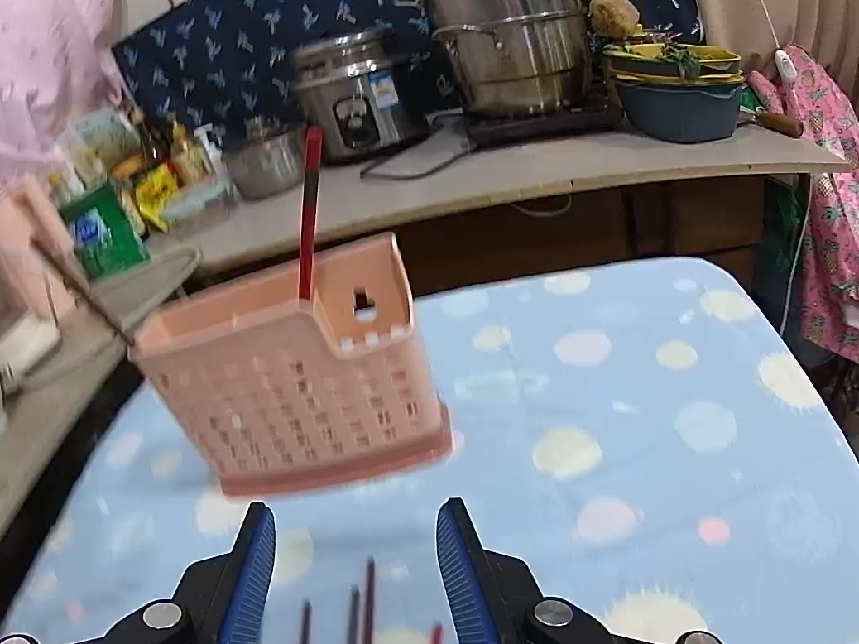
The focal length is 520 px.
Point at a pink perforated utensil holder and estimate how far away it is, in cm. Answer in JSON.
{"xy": [290, 392], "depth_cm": 32.2}
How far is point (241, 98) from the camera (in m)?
1.146
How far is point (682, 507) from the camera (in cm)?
25.4
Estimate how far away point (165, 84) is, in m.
1.121
